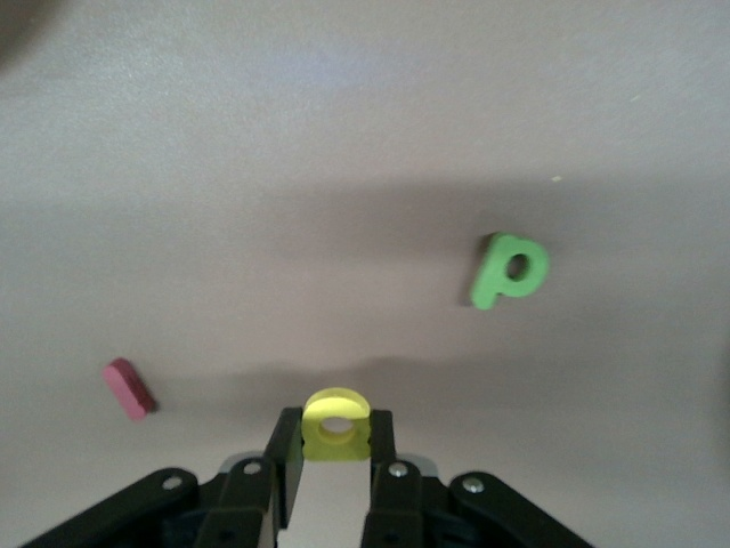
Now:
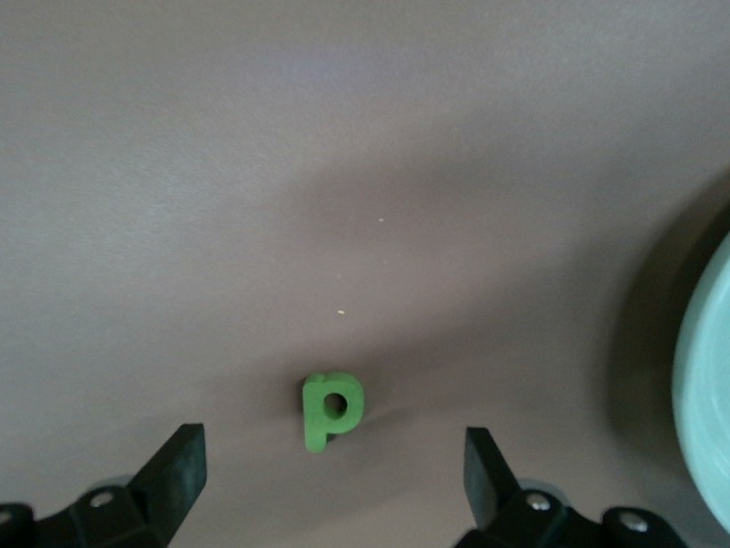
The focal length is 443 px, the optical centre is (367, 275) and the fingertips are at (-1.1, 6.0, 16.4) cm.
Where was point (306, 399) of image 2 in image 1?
[493, 252]
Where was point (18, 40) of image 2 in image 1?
out of view
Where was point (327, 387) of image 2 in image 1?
[520, 246]
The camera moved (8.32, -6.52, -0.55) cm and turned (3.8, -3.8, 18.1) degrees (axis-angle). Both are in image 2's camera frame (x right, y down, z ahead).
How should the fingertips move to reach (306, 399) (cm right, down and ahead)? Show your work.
In image 1: (493, 252)
Lens distortion: small
Corrected for the turn = (493, 252) rotated by (-3.8, 3.8, -18.1) degrees = (515, 237)
Parallax in x = 515 - 306 = 209 px
Pixels from centre = 515 - 367 = 148 px
Depth = (focal length * move right - pixels from centre * move ahead) / parallax = (443 * 8.32 - 148 * (-0.55)) / 209 = (3685.76 - (-81.4)) / 209 = 3767.16 / 209 = 18.0 cm
Right of the camera = (x - centre x) * depth / focal length = (306 - 367) * 18.0 / 443 = -2.5 cm
Down from the camera = (y - centre y) * depth / focal length = (399 - 275) * 18.0 / 443 = 5.0 cm
From the fingertips = (right, down, depth) - fingertips = (-2.5, 5.0, 18.0) - (-1.1, 6.0, 16.4) = (-1.4, -1.0, 1.6) cm
If I closed now, would that point be between the fingertips? no
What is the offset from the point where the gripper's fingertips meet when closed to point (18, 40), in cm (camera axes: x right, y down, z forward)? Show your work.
In image 1: out of view, so can't triangulate
Depth: about 15.5 cm
Right of the camera = (x - centre x) * depth / focal length = (18 - 367) * 15.5 / 443 = -12.2 cm
Down from the camera = (y - centre y) * depth / focal length = (40 - 275) * 15.5 / 443 = -8.2 cm
From the fingertips = (right, down, depth) - fingertips = (-12.2, -8.2, 15.5) - (-1.1, 6.0, 16.4) = (-11.1, -14.2, -0.9) cm
If I closed now, would that point be between the fingertips? no
